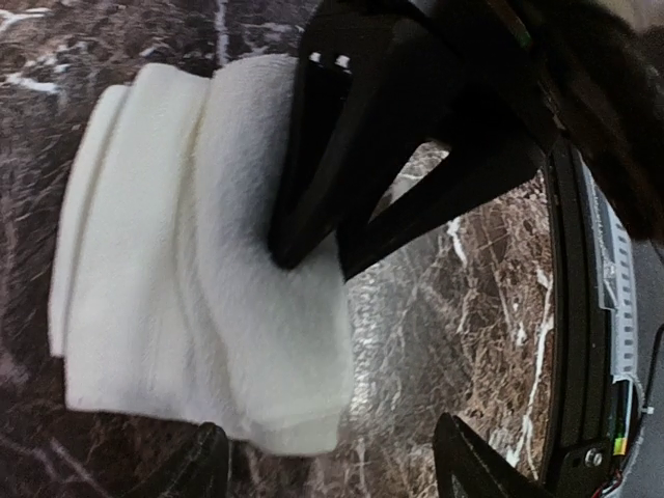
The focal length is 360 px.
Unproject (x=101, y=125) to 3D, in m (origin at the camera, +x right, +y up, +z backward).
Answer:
(-0.096, 0.054, -0.127)

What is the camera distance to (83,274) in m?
0.113

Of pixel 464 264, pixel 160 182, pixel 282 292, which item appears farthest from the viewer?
pixel 464 264

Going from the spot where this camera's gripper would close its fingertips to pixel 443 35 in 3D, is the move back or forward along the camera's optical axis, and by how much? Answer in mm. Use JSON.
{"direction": "back", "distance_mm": 33}

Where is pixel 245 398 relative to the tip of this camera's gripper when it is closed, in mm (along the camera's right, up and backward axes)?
(-25, 11, -3)

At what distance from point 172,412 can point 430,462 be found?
117 millimetres

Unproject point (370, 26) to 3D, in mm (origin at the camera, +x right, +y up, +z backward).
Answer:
(10, 48, -66)

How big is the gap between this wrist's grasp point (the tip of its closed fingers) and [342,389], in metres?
0.016

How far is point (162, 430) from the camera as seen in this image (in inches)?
4.56

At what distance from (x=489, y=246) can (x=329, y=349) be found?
0.121 metres

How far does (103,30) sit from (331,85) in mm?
144

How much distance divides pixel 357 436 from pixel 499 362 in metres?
0.086

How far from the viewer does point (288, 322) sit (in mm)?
104

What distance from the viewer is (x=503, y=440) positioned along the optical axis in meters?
0.158

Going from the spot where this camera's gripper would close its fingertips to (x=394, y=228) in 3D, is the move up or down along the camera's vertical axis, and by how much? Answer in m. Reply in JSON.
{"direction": "up", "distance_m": 0.061}

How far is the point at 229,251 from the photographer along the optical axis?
0.107 metres

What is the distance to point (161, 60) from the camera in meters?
0.149

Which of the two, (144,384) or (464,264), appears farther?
(464,264)

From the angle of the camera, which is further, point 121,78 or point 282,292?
point 121,78

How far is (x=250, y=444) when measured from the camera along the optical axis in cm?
12.4

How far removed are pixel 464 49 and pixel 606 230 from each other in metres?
0.255

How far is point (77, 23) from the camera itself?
0.456 ft

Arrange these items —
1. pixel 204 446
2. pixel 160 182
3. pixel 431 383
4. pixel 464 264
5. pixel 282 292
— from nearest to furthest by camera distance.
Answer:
1. pixel 204 446
2. pixel 282 292
3. pixel 160 182
4. pixel 431 383
5. pixel 464 264

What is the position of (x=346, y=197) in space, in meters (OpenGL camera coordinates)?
(0.006, 0.013, -0.088)

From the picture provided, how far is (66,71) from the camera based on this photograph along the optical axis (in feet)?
0.436

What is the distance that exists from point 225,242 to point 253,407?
50 millimetres

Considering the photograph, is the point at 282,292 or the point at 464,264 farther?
the point at 464,264
